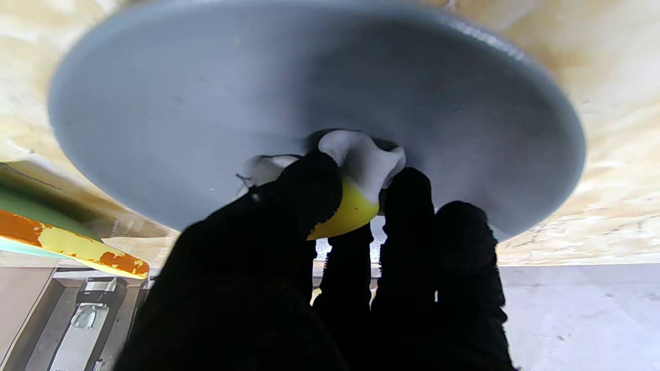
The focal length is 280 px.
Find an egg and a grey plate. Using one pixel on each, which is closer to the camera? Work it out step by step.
Egg: at (355, 181), depth ≈ 11.4 cm
Grey plate: at (154, 103), depth ≈ 7.8 cm
Compare the depths: 7.8 < 11.4
Answer: grey plate
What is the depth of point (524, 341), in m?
0.277
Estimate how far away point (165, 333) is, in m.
0.052
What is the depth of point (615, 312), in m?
0.261
